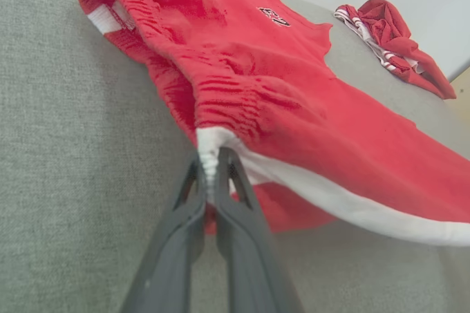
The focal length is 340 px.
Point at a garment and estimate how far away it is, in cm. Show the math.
Position in the image: (376, 22)
Edges: (360, 7), (449, 98)
Apparent size = √((449 − 360)² + (98 − 7)²) = 127 px
True size ≈ 21.4 cm
Depth = focal length × true size / apparent size = 340 × 21.4 / 127 = 57.3 cm
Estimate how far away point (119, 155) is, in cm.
17.3
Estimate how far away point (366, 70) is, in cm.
42.6
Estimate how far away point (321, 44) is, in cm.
36.5
